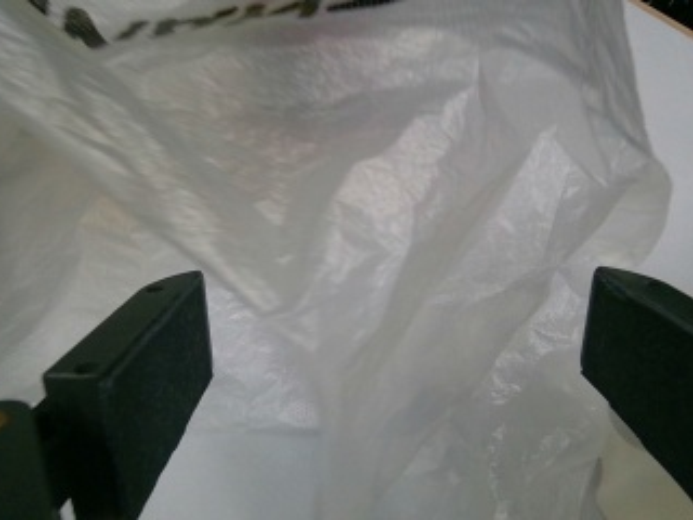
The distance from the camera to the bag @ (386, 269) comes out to 8.2 inches.
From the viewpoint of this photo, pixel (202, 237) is 8.1 inches away.
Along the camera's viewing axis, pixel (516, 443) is 6.8 inches out.
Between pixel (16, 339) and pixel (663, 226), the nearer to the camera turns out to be pixel (16, 339).
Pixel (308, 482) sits 6.3 inches from the camera.
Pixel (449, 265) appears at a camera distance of 8.4 inches.
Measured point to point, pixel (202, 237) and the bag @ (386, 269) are 3.2 inches apart.
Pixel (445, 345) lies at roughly 7.5 inches from the camera.
